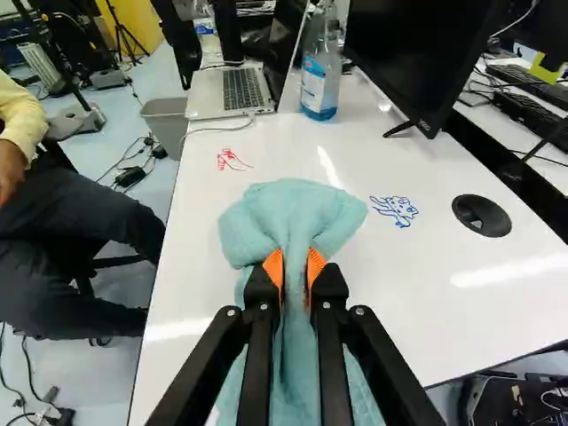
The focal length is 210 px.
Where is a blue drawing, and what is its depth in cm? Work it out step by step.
Position in the image: (394, 209)
Opposite edges: (380, 196), (413, 221)
Size in the image = √((413 − 380)² + (221 − 196)²) = 41 px
Real size ≈ 6.5 cm
Depth = focal length × real size ÷ size in the image = 210 × 6.5 ÷ 41 = 33.3 cm
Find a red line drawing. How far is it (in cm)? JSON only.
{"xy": [232, 162], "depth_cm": 42.6}
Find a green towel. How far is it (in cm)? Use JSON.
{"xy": [297, 209], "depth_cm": 18.2}
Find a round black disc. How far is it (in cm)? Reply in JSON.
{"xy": [480, 216], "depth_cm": 33.9}
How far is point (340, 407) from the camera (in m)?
0.080
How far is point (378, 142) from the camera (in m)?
0.469
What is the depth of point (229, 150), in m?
0.452
